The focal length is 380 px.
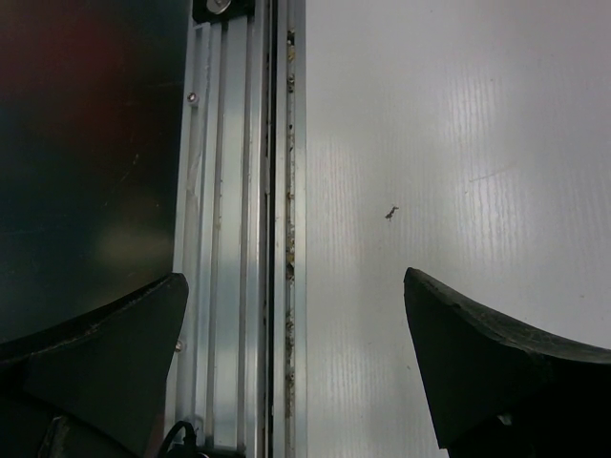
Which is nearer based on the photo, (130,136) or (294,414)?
(294,414)

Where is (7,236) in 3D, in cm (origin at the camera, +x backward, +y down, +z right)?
(-43.4, 0.5, -34.9)

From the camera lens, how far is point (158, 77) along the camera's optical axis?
1.318 feet

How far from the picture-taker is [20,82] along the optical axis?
479 millimetres

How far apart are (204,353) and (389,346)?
15.7 cm

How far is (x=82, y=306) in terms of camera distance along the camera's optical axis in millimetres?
378

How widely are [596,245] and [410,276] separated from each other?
0.182 meters

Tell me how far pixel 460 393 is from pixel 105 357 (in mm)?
88

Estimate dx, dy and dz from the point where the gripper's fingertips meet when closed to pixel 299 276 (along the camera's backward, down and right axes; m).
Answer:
(-0.164, 0.017, -0.001)

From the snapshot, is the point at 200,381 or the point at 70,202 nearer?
the point at 200,381

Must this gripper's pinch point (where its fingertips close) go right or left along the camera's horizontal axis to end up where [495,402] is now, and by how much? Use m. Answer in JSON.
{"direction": "right", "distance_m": 0.044}

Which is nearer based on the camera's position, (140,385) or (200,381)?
(140,385)

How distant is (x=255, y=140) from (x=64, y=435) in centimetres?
29.9

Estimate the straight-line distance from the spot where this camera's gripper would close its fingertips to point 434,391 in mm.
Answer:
64

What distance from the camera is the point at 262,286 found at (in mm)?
323

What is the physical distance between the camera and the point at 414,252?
282 mm

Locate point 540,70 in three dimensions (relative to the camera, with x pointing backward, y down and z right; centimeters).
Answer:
(-27.6, -12.0, 17.3)

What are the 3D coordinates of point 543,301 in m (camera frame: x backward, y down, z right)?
(-0.248, 0.046, 0.157)

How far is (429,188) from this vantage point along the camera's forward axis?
287 mm

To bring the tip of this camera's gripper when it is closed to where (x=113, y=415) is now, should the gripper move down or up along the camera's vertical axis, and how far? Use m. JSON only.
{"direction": "down", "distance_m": 0.027}

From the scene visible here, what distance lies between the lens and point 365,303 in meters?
0.287

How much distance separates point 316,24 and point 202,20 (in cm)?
13.1

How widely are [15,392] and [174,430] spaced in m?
0.295

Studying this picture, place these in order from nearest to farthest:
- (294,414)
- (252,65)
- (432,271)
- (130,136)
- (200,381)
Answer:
(432,271) < (294,414) < (200,381) < (252,65) < (130,136)

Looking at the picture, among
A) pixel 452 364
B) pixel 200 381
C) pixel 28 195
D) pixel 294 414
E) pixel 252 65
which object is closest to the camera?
pixel 452 364

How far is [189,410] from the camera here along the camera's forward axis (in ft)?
1.047

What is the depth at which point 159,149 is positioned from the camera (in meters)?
0.383
